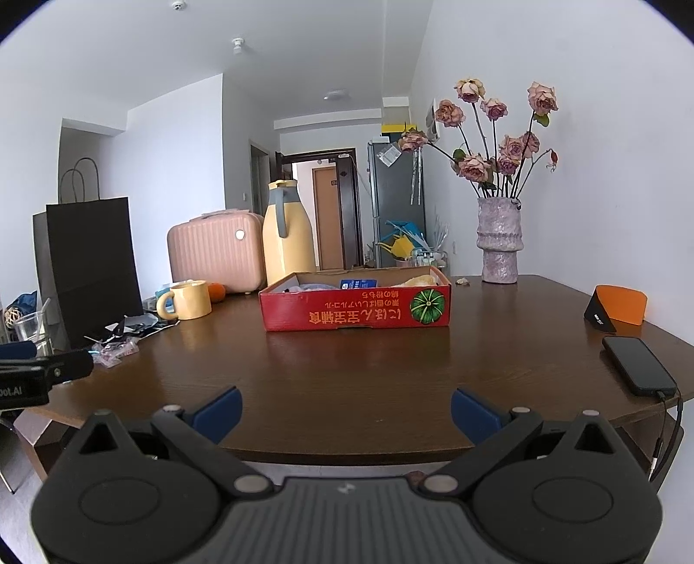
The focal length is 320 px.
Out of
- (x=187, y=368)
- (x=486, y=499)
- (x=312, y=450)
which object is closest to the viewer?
(x=486, y=499)

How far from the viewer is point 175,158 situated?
2.777m

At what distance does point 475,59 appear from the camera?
113.1 cm

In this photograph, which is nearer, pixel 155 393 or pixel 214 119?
pixel 155 393

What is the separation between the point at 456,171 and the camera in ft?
2.821

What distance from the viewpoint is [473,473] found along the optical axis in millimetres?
63

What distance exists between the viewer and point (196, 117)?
265.1 centimetres

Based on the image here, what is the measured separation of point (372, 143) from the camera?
10.211 feet

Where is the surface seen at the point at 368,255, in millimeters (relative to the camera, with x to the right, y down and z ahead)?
(324, -850, 4885)

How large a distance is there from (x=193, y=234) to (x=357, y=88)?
3637 mm

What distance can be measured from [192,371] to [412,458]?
0.331 m

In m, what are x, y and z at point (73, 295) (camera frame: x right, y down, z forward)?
(-0.595, -0.035, 0.512)

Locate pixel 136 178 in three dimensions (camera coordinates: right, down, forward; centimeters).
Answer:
(-238.6, -149.6, 284.7)

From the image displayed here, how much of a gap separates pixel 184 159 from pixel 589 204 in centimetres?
342.1

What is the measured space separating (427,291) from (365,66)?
11.299 feet

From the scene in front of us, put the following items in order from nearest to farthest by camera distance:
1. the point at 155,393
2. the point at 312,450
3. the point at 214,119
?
1. the point at 312,450
2. the point at 155,393
3. the point at 214,119

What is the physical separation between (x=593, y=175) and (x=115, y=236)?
1191mm

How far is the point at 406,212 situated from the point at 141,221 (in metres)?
2.960

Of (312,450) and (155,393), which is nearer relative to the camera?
(312,450)

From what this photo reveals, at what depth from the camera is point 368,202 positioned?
4.802 meters

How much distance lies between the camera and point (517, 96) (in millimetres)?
865

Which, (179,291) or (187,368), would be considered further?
(179,291)

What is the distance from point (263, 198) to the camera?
13.591 feet
